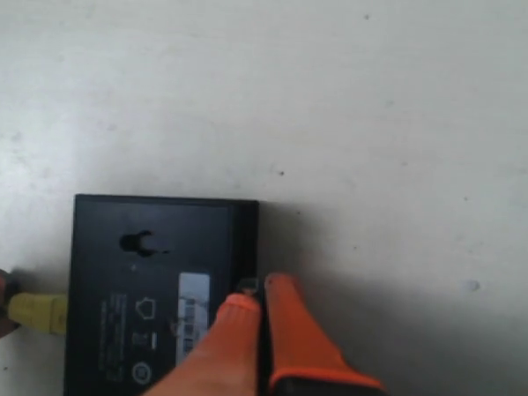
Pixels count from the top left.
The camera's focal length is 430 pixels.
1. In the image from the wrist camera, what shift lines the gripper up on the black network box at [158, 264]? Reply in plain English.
Relative to where the gripper currently aims, the black network box lies 28 millimeters to the left and 13 millimeters up.
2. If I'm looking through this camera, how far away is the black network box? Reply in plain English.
Along the camera's viewing axis, the black network box is 116 millimeters out.
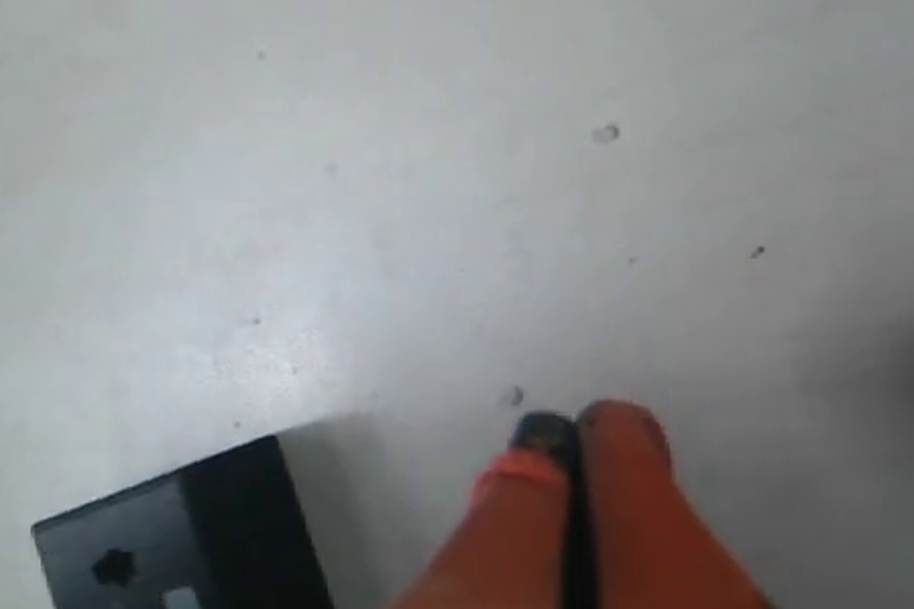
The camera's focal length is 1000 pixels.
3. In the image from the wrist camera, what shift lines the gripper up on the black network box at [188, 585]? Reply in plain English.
Relative to where the gripper currently aims, the black network box lies 71 millimeters to the left and 55 millimeters down.
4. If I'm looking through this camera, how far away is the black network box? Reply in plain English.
Along the camera's viewing axis, the black network box is 184 millimeters out.
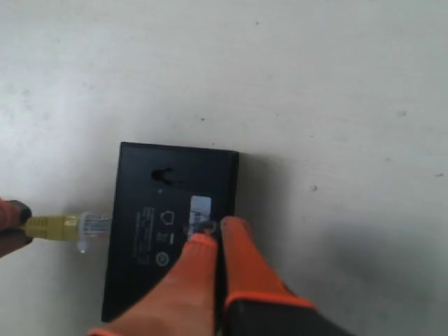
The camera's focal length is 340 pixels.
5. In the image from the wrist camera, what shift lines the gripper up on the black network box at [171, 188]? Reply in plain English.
Relative to where the gripper currently aims, the black network box lies 21 millimeters to the left and 6 millimeters up.
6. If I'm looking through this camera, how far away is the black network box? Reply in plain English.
Along the camera's viewing axis, the black network box is 148 millimeters out.
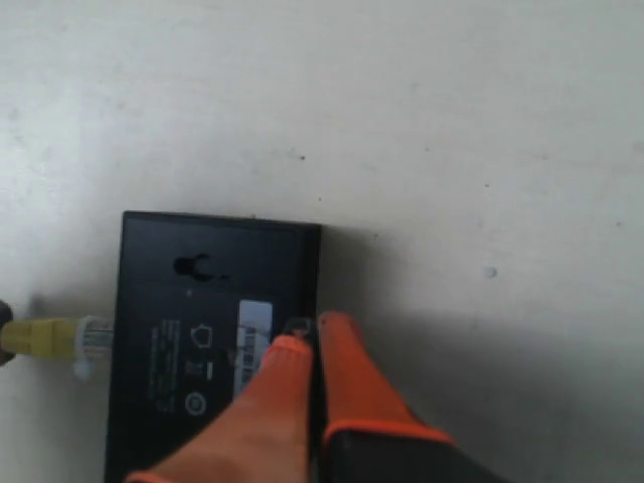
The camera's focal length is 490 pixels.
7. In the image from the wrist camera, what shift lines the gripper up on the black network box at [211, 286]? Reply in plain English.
Relative to where the gripper currently aims, the black network box lies 27 millimeters to the left and 12 millimeters up.
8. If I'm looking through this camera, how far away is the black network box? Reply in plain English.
Along the camera's viewing axis, the black network box is 127 millimeters out.
